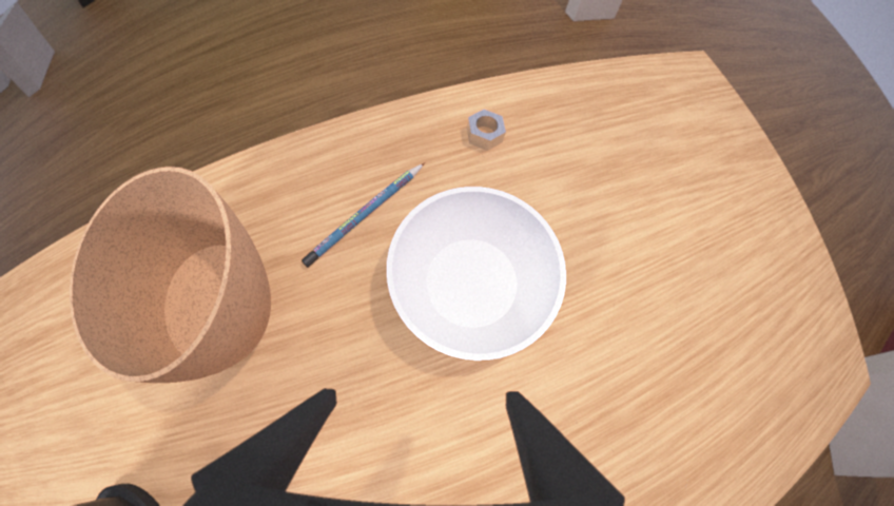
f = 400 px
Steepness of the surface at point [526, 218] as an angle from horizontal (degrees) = 69
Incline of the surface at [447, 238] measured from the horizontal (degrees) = 48
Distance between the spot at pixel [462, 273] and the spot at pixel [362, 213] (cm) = 9.5
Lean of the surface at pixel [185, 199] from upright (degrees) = 5
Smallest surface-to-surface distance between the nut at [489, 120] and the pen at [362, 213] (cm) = 4.7
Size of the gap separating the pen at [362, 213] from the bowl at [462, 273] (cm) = 4.7
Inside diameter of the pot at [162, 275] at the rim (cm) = 13.3
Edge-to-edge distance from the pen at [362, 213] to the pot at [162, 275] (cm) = 3.0
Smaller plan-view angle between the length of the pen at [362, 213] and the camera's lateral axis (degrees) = 45
